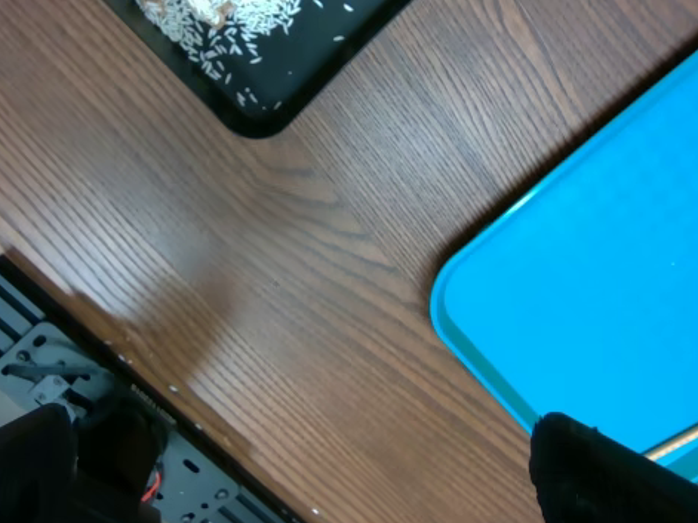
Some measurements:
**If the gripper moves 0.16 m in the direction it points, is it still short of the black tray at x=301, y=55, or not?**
Yes.

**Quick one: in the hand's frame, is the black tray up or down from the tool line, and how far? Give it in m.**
Up 0.056 m.

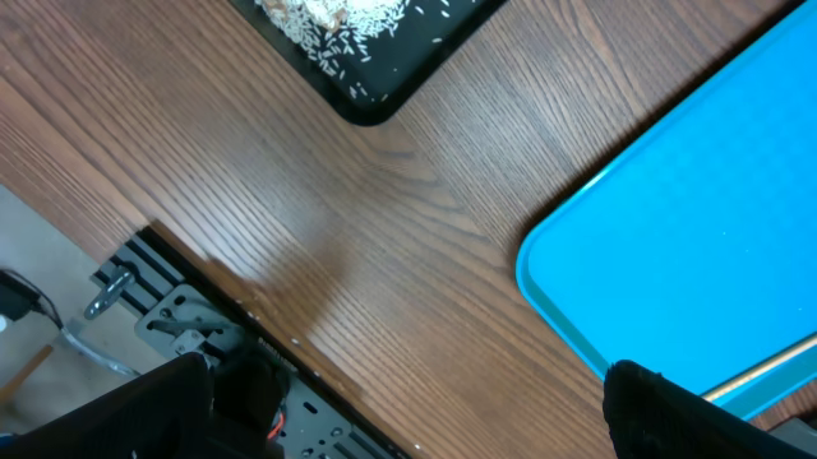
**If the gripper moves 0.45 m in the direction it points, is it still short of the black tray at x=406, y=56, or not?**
No.

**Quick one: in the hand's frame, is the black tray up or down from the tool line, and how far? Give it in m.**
Up 0.054 m.

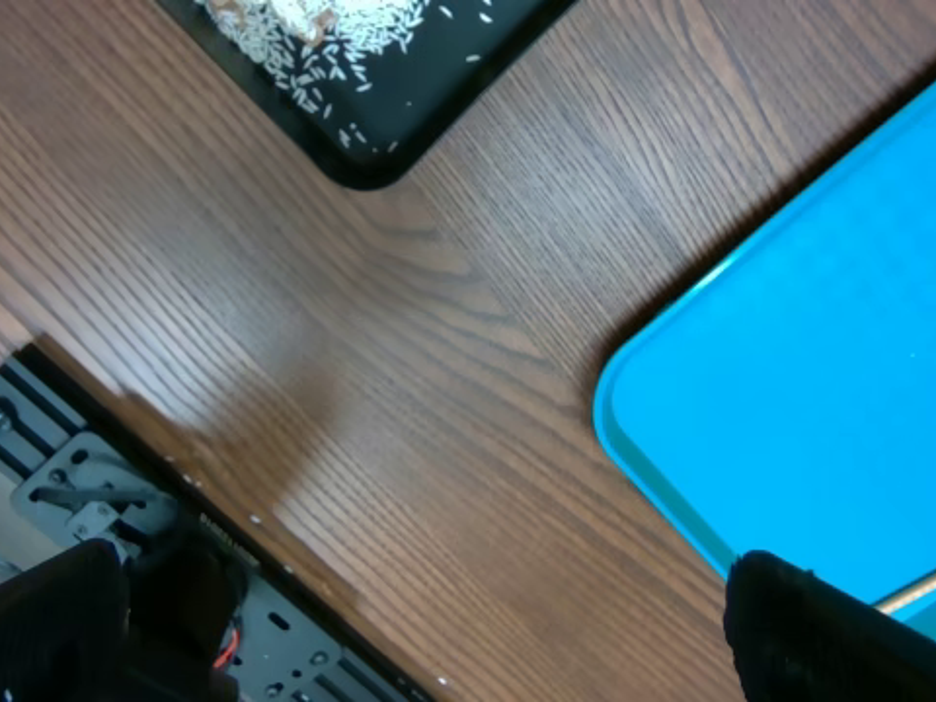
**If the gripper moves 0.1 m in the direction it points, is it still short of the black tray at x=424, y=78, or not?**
Yes.

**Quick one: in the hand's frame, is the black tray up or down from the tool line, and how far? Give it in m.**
Up 0.057 m.

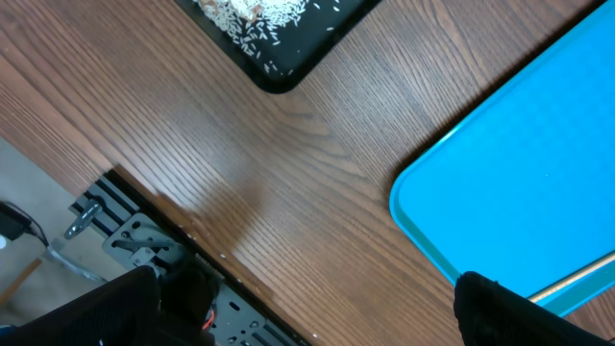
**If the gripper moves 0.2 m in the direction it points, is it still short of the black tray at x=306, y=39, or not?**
Yes.

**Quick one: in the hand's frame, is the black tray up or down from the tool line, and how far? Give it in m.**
Up 0.056 m.

